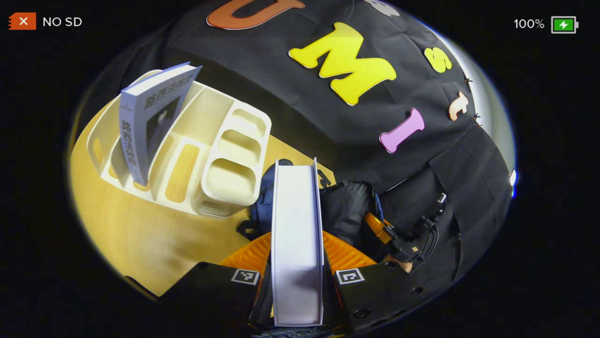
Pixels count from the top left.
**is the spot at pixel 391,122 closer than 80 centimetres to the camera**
Yep

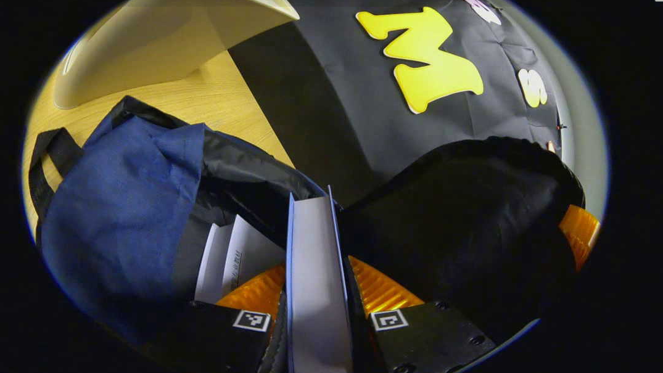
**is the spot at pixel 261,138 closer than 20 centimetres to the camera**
Nope

